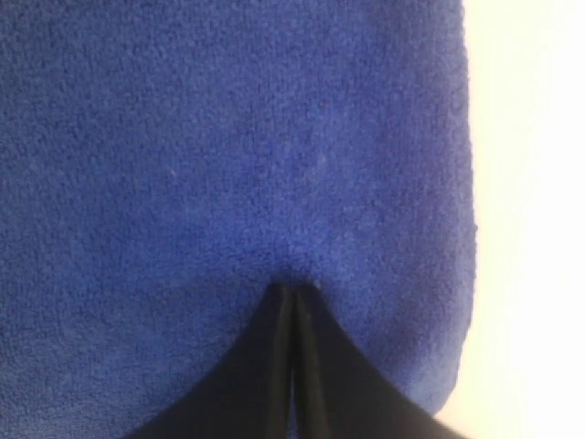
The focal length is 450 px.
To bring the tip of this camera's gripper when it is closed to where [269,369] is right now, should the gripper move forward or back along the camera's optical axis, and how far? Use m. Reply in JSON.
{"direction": "back", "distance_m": 0.043}

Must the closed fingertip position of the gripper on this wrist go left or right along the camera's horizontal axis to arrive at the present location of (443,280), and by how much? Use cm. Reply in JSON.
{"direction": "right", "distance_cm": 4.2}

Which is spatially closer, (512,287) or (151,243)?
(151,243)

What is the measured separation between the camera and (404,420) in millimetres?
63

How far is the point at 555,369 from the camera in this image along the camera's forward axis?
0.463ft

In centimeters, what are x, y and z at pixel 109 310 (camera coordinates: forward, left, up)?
(11.4, 4.6, -2.8)

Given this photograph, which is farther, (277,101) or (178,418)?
(277,101)

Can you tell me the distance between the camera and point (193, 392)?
0.07 meters

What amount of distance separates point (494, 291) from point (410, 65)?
7.0 cm

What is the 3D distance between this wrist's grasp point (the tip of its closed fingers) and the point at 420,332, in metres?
0.04

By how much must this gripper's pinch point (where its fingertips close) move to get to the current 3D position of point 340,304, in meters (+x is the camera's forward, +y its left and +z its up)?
(0.001, -0.014, 0.004)

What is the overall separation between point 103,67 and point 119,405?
87 mm

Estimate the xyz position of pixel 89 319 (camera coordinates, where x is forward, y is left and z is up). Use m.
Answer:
(0.114, 0.051, -0.030)

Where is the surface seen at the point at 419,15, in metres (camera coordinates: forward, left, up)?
(0.105, -0.030, 0.043)

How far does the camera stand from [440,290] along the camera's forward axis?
0.12 m

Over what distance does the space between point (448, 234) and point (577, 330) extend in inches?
2.26

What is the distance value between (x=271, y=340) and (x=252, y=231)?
0.03 meters

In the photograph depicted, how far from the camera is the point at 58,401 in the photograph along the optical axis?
119 millimetres

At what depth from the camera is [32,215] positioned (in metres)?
0.11

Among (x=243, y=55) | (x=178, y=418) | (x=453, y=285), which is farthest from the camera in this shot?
(x=453, y=285)

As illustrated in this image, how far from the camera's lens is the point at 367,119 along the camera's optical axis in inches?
4.33

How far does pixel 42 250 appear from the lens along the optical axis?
4.27 inches

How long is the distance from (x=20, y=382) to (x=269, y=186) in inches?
3.19

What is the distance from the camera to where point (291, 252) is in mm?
116

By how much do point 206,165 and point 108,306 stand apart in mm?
44

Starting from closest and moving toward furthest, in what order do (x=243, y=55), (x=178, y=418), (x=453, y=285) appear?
(x=178, y=418) → (x=243, y=55) → (x=453, y=285)

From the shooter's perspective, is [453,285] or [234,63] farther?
[453,285]
